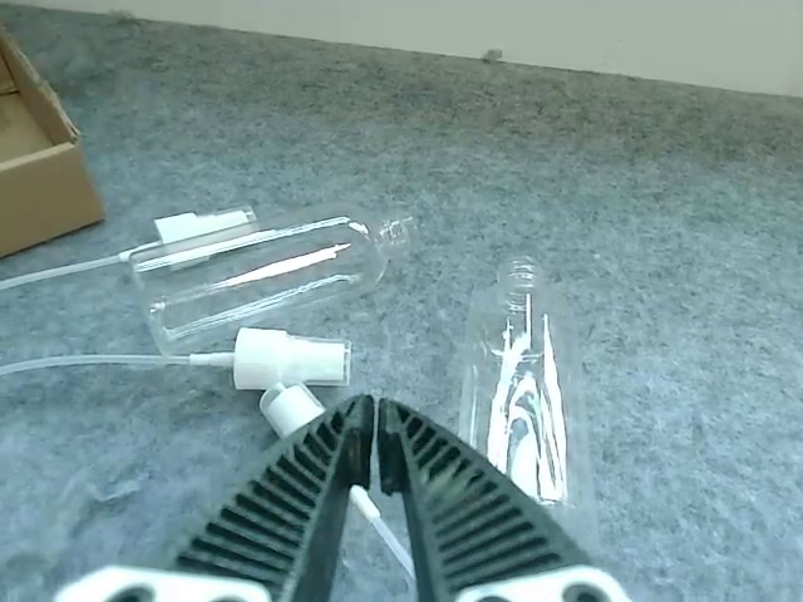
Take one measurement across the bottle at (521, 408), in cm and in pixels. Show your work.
True size ≈ 4.7 cm
Edge pixels: (460, 415), (581, 402)
Apparent size = √((581 − 460)² + (415 − 402)²) = 122 px
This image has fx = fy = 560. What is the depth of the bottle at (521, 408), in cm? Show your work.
Depth = focal length × true size / apparent size = 560 × 4.7 / 122 = 21.6 cm
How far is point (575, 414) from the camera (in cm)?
21.3
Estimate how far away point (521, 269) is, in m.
0.264
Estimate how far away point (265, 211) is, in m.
0.278
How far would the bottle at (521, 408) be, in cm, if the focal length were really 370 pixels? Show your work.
Depth = focal length × true size / apparent size = 370 × 4.7 / 122 = 14.3 cm
